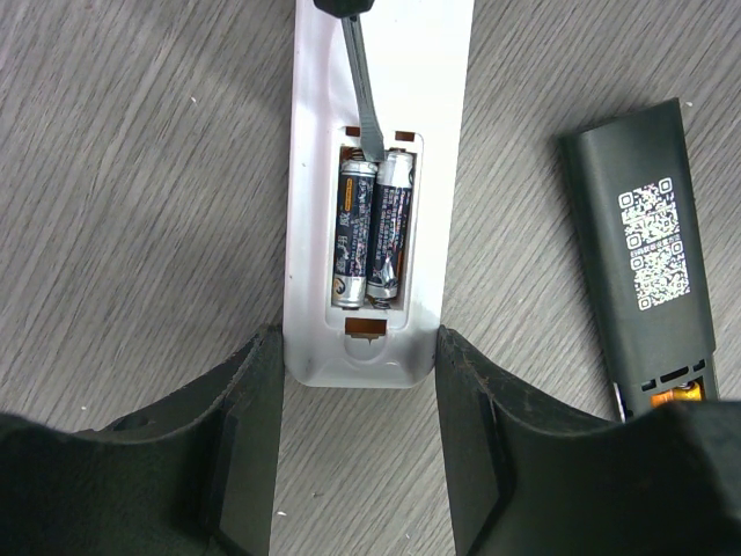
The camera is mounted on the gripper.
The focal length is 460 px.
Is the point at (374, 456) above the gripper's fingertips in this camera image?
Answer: No
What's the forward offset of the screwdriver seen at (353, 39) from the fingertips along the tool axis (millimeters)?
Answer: 31
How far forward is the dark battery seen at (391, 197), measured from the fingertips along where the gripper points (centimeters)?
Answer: 1.9
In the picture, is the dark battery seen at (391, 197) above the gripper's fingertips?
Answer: Yes
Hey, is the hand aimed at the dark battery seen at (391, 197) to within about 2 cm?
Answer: No
